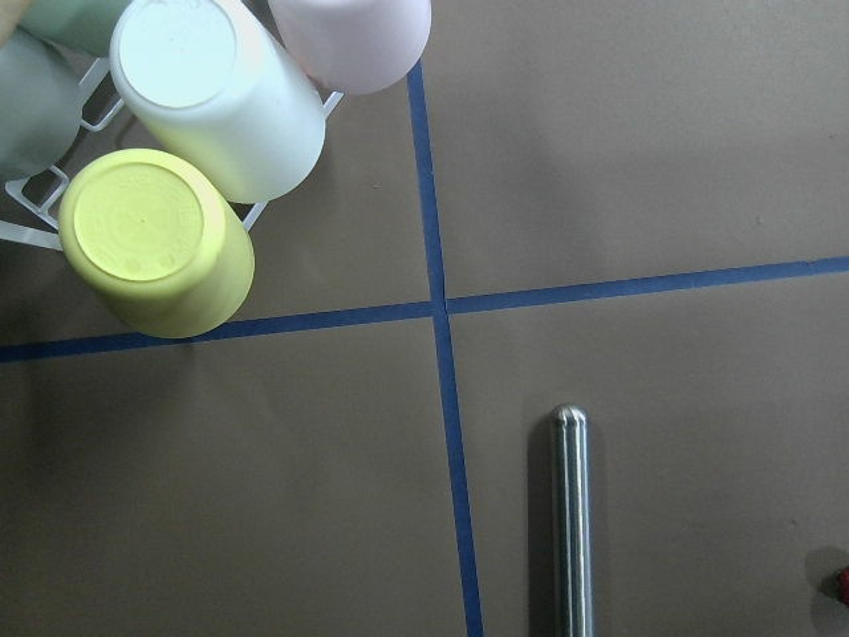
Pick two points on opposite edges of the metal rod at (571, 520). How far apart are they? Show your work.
True size ≈ 2.0 cm
Edges: (554, 521), (589, 520)
Apparent size = √((589 − 554)² + (521 − 520)²) = 35 px
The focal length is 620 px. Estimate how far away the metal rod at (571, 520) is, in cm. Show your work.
Depth = focal length × true size ÷ apparent size = 620 × 2.0 ÷ 35 = 35.4 cm
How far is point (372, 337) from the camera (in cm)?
38.2
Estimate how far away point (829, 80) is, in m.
0.391
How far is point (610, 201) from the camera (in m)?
0.387
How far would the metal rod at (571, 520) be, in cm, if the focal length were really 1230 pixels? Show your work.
Depth = focal length × true size ÷ apparent size = 1230 × 2.0 ÷ 35 = 70.3 cm
